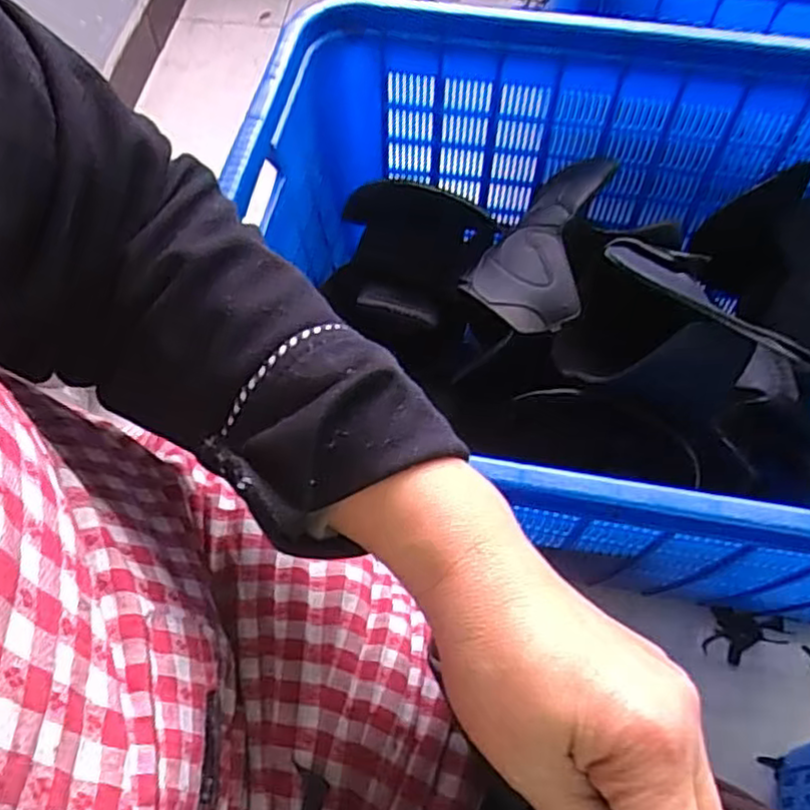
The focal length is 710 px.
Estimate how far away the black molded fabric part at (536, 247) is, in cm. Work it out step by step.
Opposite edges: (617, 163), (492, 312)
Actual size ≈ 19.7 cm
Size in pixels = √((617 - 492)² + (312 - 163)²) = 194 px
Depth = focal length × actual size / size in pixels = 710 × 19.7 / 194 = 72.1 cm
